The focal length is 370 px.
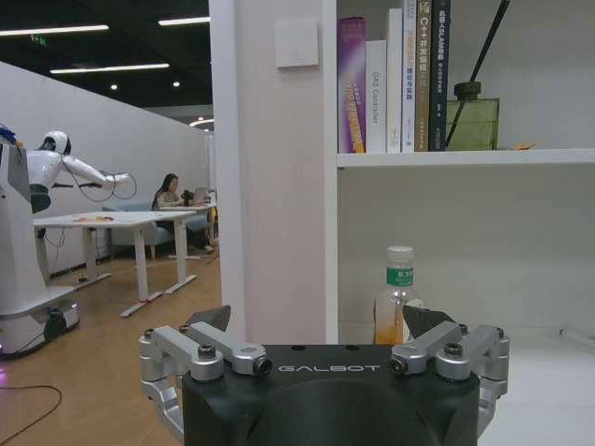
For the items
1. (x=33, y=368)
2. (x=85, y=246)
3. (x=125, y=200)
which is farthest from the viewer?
(x=125, y=200)

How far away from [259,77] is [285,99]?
7.2 cm

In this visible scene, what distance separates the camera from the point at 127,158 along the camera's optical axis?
5.363m

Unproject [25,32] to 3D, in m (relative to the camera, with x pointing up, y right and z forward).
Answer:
(3.101, -4.414, 6.001)

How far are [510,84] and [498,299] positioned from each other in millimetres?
425

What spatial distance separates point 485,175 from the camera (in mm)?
725

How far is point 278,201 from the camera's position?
79.5cm

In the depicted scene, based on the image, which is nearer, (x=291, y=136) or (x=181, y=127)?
(x=291, y=136)

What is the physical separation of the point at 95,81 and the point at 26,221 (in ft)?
17.666

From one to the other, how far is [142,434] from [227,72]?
1546 mm

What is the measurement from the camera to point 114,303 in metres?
3.232

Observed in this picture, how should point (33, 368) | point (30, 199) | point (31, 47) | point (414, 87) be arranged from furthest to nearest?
point (31, 47) > point (30, 199) > point (33, 368) > point (414, 87)

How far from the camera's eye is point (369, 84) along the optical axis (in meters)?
0.560

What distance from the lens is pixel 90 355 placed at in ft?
7.453

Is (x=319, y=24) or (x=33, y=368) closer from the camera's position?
(x=319, y=24)

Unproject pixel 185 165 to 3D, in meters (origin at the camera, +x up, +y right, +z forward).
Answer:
(1.075, -2.101, 6.892)

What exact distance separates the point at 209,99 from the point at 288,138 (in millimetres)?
6220

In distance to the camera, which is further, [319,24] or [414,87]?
[319,24]

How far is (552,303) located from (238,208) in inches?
26.66

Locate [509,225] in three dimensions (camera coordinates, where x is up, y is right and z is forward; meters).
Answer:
(-0.005, 0.424, 0.732)

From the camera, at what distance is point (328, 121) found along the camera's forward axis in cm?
51.7

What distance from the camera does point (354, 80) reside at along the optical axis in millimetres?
563

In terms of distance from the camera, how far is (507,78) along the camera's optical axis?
0.699m
